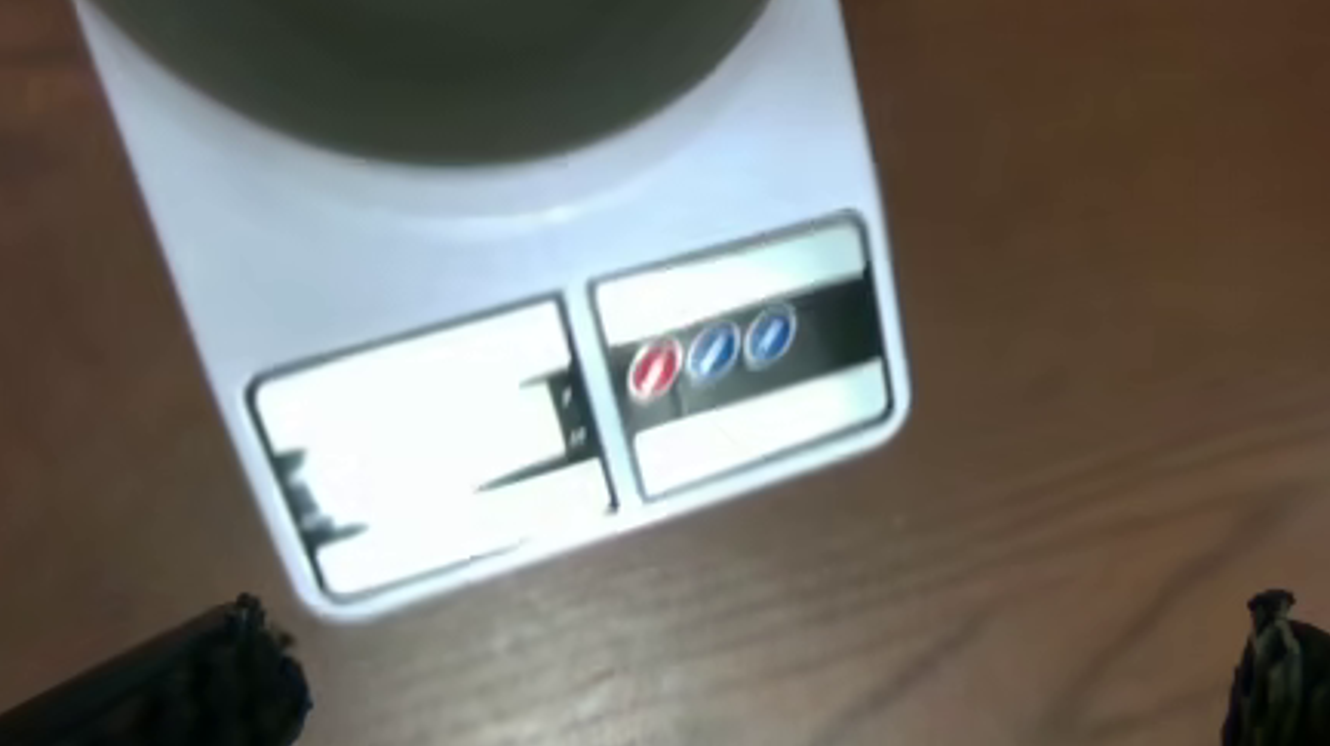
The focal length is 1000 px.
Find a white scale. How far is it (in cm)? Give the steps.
Position in the image: (535, 351)
Endpoints: (187, 313), (869, 167)
Span in the image = √((869 − 187)² + (313 − 167)²) = 697 px
Physical span ≈ 15.0 cm
Depth = focal length × physical span ÷ span in the image = 1000 × 15.0 ÷ 697 = 21.5 cm
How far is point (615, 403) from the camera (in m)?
0.232
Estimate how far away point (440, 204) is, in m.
0.205
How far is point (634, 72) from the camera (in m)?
0.173
